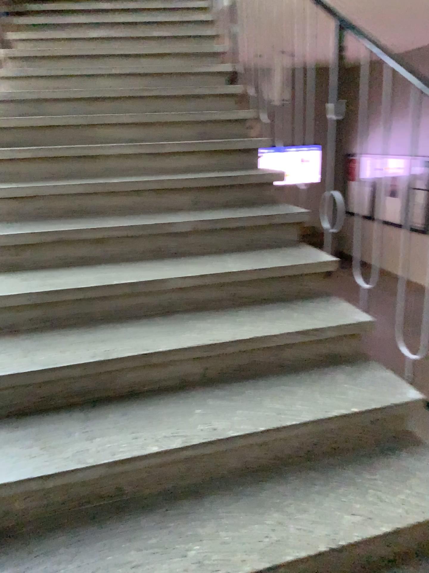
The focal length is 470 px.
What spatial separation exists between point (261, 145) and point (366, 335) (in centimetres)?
119

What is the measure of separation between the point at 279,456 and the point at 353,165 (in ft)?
3.50

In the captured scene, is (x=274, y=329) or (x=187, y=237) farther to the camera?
(x=187, y=237)

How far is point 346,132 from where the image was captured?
1.76m

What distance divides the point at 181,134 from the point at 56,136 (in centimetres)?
70

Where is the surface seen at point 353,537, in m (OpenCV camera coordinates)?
(0.35, 0.65, 1.20)

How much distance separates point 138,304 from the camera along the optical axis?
184 cm

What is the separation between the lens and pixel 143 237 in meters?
2.08

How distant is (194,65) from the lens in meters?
3.28

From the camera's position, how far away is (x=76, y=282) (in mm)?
1795

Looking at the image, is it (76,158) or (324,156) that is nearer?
(324,156)

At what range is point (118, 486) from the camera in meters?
1.35

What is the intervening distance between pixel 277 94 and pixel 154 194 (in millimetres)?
772

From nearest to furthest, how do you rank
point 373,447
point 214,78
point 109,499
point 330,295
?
point 109,499, point 373,447, point 330,295, point 214,78

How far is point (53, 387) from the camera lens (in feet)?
5.02

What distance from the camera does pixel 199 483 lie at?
1.40 m

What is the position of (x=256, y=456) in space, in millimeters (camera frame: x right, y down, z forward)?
(133, 538, 1450)

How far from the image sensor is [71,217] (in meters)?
2.22

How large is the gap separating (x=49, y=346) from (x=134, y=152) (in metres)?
1.37

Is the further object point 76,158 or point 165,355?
point 76,158

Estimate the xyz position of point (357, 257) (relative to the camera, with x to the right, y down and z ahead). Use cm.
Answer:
(57, -9, 189)

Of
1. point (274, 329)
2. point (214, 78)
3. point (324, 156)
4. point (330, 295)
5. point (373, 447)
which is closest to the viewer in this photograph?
point (373, 447)

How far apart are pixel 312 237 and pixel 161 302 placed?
82 cm
